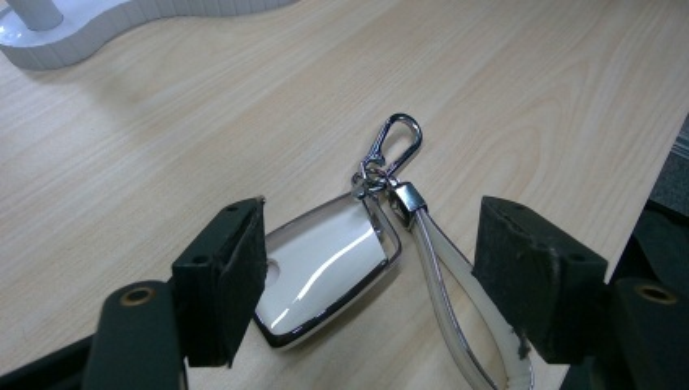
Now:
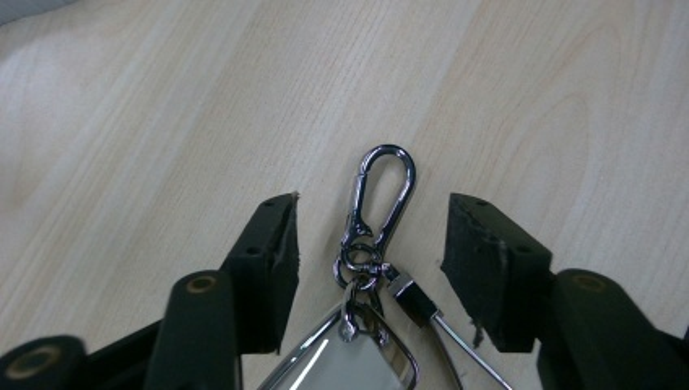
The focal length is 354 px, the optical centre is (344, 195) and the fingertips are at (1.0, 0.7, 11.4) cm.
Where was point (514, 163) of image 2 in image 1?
[489, 153]
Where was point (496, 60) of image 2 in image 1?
[483, 100]
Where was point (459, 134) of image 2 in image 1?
[454, 130]
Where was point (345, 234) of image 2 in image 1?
[366, 156]
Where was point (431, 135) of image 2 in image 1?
[435, 126]
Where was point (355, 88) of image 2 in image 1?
[390, 92]
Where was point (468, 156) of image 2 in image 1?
[458, 143]
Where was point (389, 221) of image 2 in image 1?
[398, 162]
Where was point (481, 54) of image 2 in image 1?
[474, 94]
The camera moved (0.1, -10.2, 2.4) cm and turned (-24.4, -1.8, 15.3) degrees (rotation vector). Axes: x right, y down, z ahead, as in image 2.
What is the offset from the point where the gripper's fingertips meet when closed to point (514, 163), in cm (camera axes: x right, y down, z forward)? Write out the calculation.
Same point in image 1: (489, 153)
Lens distortion: small
With the camera's turn undone = (489, 153) rotated by (24.4, 1.8, -15.3) degrees = (489, -69)
Parallax in y = -69 - 163 = -232 px
Pixels from centre = -69 - 195 = -264 px
Depth = (focal length * move down - pixels from centre * move ahead) / parallax = (354 * (-10.2) - (-264) * 2.4) / (-232) = (-3610.8 - (-633.6)) / (-232) = -2977.2 / (-232) = 12.8 cm
Right of the camera = (x - centre x) * depth / focal length = (514 - 344) * 12.8 / 354 = 6.1 cm
Down from the camera = (y - centre y) * depth / focal length = (163 - 195) * 12.8 / 354 = -1.2 cm
From the fingertips = (right, down, depth) - fingertips = (6.1, -1.2, 12.8) - (1.0, 0.7, 11.4) = (5.1, -1.9, 1.4) cm
Between the fingers? no
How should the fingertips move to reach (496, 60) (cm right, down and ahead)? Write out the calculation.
Same point in image 1: (483, 100)
Lens distortion: small
With the camera's turn undone = (483, 100) rotated by (24.4, 1.8, -15.3) degrees = (474, -148)
Parallax in y = -148 - 60 = -208 px
Pixels from centre = -148 - 195 = -343 px
Depth = (focal length * move down - pixels from centre * move ahead) / parallax = (354 * (-10.2) - (-343) * 2.4) / (-208) = (-3610.8 - (-823.2)) / (-208) = -2787.6 / (-208) = 13.4 cm
Right of the camera = (x - centre x) * depth / focal length = (496 - 344) * 13.4 / 354 = 5.8 cm
Down from the camera = (y - centre y) * depth / focal length = (60 - 195) * 13.4 / 354 = -5.1 cm
From the fingertips = (right, down, depth) - fingertips = (5.8, -5.1, 13.4) - (1.0, 0.7, 11.4) = (4.8, -5.8, 2.0) cm
Between the fingers? no
